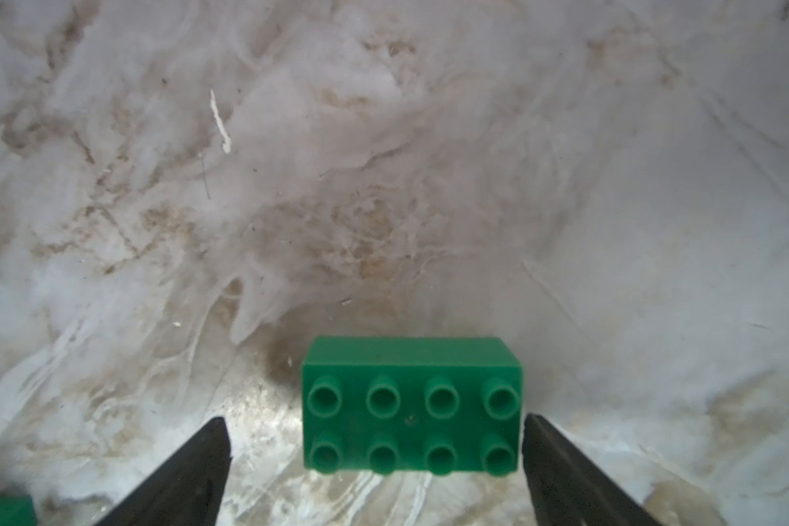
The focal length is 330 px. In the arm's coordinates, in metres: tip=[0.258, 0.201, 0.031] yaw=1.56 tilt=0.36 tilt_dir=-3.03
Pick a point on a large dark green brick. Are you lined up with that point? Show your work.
Large dark green brick: at (410, 408)
Spot straight below the gripper: (380, 434)
Gap right in the picture: about 0.009 m
Gap up in the picture: about 0.010 m
Picture right, in the arm's axes = (cos(yaw), sin(yaw)) = (cos(1.56), sin(1.56)) = (0.011, 1.000)
Picture up, in the arm's axes = (-sin(yaw), cos(yaw)) = (-1.000, 0.011)
Move = gap right * picture right + gap up * picture up = 0.009 * (0.011, 1.000) + 0.010 * (-1.000, 0.011) = (-0.010, 0.009) m
New position = tip + move = (0.258, 0.201) + (-0.010, 0.009) = (0.248, 0.210) m
Distance to move = sqrt((-0.010)^2 + 0.009^2) = 0.013 m
Lined up (within 0.02 m)? 0.013 < 0.02, so yes
